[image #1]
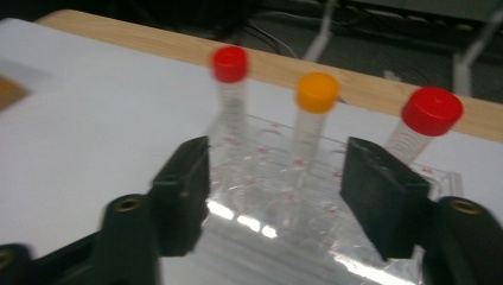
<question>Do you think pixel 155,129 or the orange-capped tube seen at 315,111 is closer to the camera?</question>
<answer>orange-capped tube seen at 315,111</answer>
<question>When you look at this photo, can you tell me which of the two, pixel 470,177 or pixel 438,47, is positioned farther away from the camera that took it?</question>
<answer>pixel 438,47</answer>
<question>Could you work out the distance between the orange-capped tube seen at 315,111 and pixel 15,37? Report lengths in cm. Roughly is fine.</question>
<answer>51</answer>
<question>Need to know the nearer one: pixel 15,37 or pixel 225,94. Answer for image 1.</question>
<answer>pixel 225,94</answer>
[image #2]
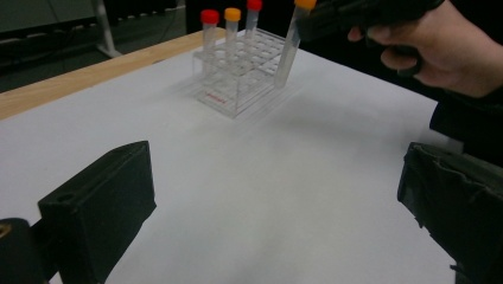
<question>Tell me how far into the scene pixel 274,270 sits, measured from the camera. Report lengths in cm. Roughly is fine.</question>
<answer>22</answer>
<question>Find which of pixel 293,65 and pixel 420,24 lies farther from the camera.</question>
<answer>pixel 293,65</answer>
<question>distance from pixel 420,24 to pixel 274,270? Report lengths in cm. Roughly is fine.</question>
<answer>27</answer>
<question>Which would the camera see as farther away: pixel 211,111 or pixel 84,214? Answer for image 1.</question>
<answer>pixel 211,111</answer>
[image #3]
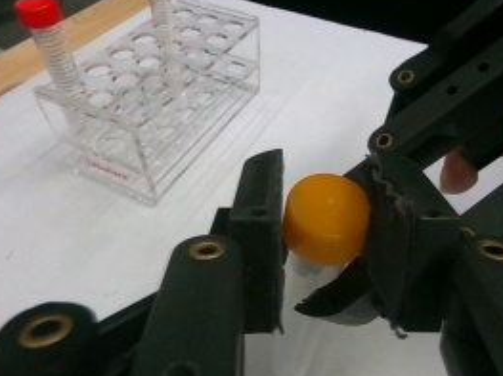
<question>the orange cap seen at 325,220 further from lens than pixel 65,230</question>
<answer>No.</answer>
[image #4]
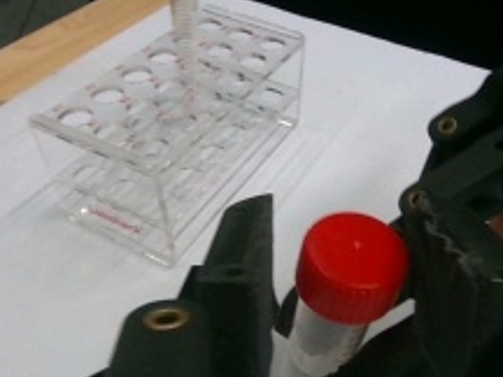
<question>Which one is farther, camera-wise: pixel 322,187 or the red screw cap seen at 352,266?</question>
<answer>pixel 322,187</answer>
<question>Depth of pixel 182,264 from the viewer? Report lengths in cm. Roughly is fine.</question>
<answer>29</answer>
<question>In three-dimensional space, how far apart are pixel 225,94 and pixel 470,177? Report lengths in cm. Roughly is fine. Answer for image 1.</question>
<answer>24</answer>
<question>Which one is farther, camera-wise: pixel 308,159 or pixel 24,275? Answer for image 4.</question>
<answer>pixel 308,159</answer>
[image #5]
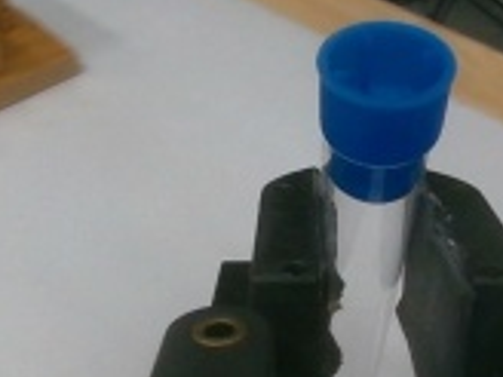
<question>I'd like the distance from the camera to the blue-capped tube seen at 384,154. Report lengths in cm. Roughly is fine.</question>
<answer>7</answer>
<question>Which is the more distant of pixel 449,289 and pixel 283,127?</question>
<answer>pixel 283,127</answer>
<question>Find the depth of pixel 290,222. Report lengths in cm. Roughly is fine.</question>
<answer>8</answer>
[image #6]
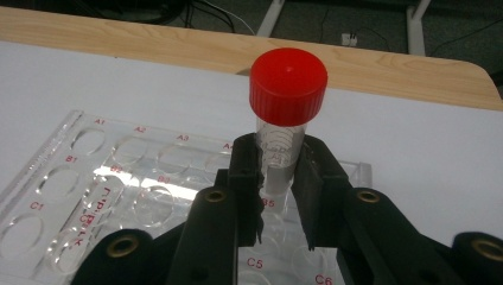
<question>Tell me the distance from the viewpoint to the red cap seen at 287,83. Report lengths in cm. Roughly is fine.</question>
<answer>5</answer>
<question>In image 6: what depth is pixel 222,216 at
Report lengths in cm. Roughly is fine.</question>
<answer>6</answer>
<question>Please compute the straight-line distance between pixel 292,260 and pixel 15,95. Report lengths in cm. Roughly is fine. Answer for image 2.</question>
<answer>45</answer>
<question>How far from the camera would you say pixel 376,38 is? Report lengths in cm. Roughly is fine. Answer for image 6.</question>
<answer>130</answer>
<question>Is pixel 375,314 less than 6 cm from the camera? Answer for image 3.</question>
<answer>No.</answer>
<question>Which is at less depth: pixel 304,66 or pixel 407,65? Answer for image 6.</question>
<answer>pixel 304,66</answer>
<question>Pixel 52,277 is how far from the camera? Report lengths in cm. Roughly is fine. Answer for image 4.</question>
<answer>28</answer>
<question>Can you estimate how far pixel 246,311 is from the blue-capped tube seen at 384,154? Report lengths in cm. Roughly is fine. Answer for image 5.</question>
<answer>2</answer>
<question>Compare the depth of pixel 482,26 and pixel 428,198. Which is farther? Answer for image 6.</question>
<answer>pixel 482,26</answer>
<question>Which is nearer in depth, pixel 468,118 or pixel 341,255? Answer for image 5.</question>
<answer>pixel 341,255</answer>
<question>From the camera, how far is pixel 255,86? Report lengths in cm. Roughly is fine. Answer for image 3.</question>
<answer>38</answer>
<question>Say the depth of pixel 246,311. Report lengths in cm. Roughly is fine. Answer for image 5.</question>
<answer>7</answer>
